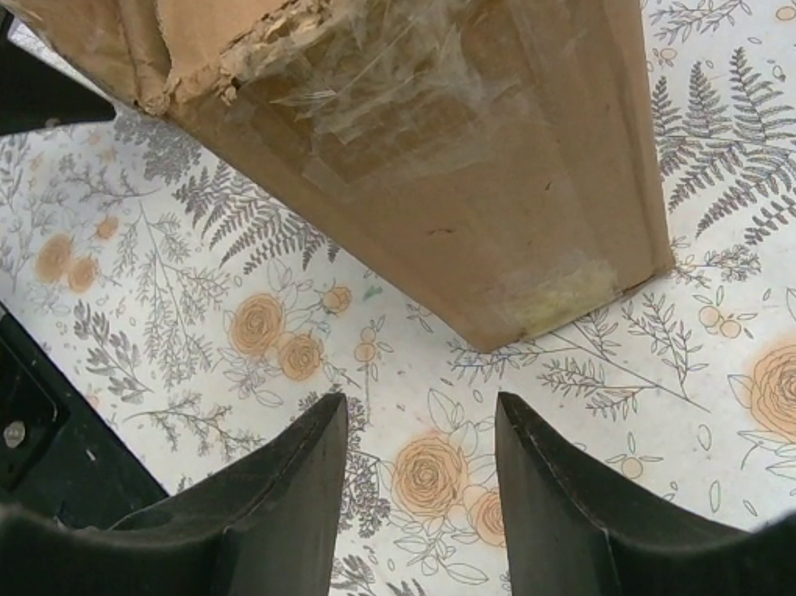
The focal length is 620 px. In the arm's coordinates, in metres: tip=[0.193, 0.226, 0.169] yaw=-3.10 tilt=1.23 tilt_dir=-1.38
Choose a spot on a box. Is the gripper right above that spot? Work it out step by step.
Box: pixel (437, 102)
Where the gripper would land: (556, 468)
Offset right in the picture ≈ 0.016 m, after correcting for the viewing angle (in raw pixels, the point is left of the landing spot)
Offset up in the picture ≈ 0.065 m
Picture right, in the arm's axes = (cos(yaw), sin(yaw)) = (cos(-3.10), sin(-3.10)) = (-0.999, -0.042)
Picture up, in the arm's axes = (-sin(yaw), cos(yaw)) = (0.042, -0.999)
Move = offset right × picture right + offset up × picture up = 0.016 × (-0.999, -0.042) + 0.065 × (0.042, -0.999) = (-0.013, -0.066) m
Goal = tip + move = (0.193, 0.226) + (-0.013, -0.066) = (0.180, 0.160) m
Length of the move = √((-0.013)² + (-0.066)²) = 0.067 m
Lined up (within 0.02 m)? 0.067 ≥ 0.02, so no
